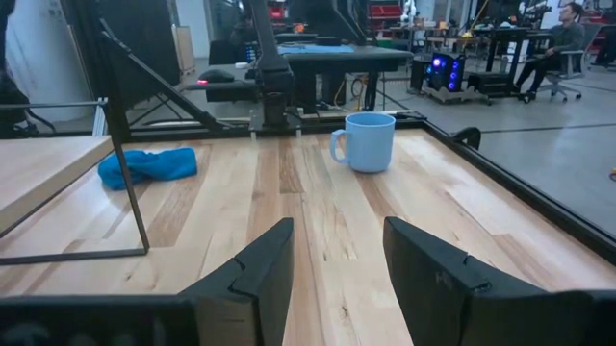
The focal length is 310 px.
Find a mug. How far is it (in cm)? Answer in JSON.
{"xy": [369, 126], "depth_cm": 51.3}
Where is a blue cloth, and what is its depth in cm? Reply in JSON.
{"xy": [169, 164], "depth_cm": 56.5}
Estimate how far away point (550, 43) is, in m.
4.37
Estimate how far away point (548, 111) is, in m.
4.32
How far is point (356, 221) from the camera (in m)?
0.43
